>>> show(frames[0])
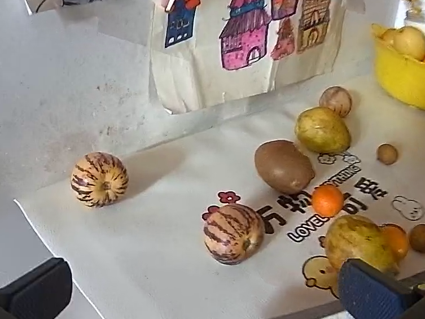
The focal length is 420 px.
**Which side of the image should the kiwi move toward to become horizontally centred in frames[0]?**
left

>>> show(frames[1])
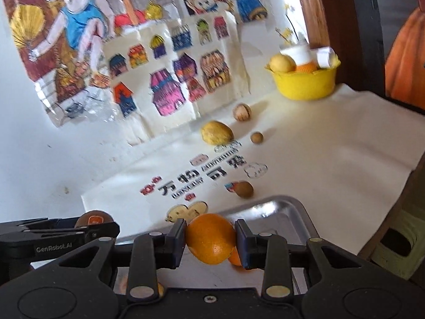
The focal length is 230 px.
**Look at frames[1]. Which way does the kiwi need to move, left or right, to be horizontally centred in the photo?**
right

